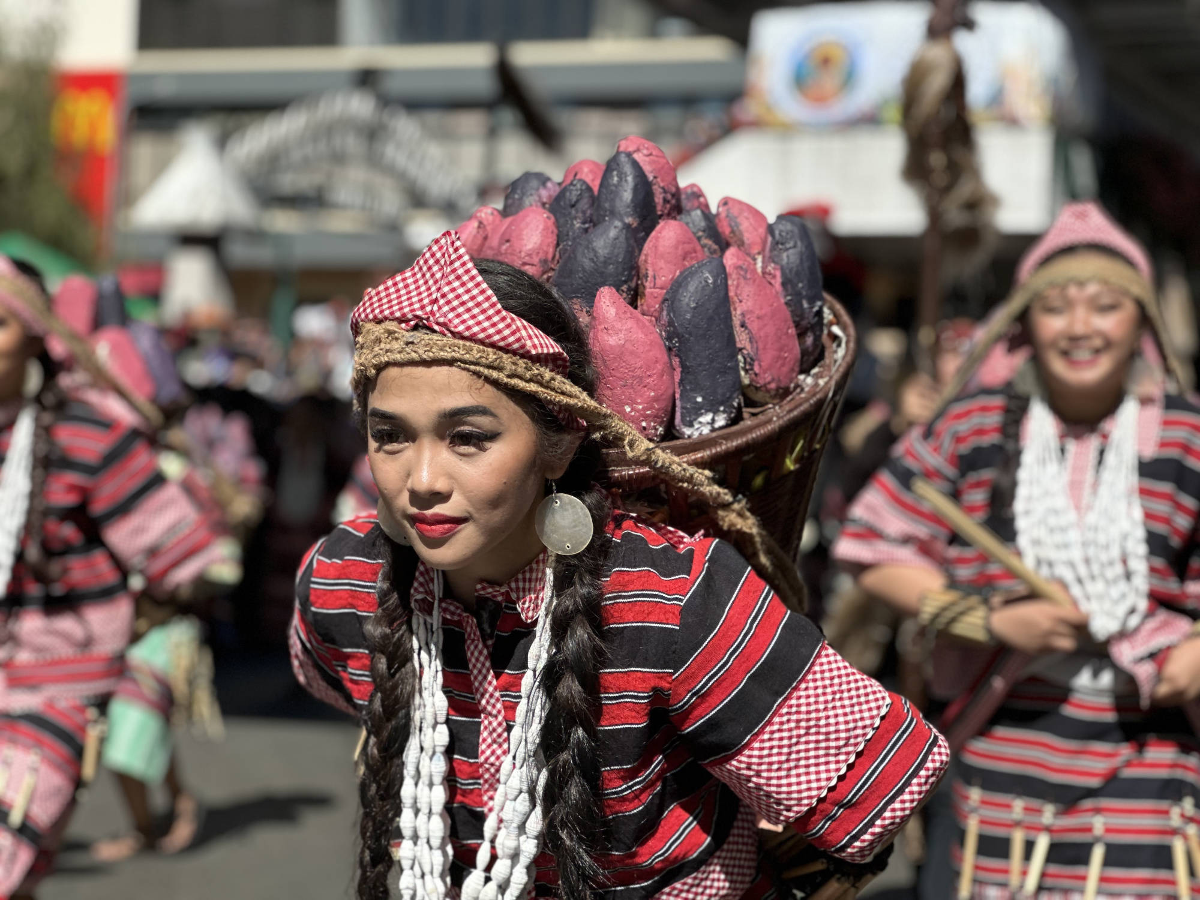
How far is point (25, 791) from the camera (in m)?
3.096
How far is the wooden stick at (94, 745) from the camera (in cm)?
341.8
